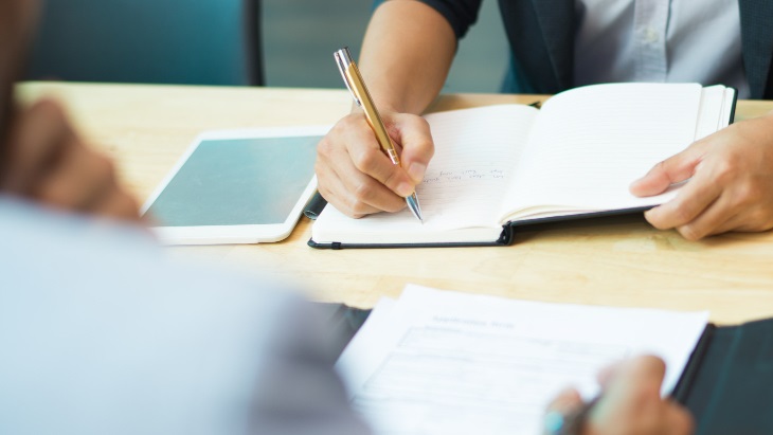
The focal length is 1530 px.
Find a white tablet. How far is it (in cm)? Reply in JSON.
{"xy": [236, 187], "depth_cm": 114.0}
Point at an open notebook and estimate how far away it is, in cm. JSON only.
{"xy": [538, 163], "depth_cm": 105.9}
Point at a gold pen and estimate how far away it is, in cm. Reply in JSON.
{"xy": [371, 114], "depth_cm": 103.8}
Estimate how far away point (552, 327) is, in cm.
89.8
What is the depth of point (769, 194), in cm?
99.1
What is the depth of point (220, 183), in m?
1.151
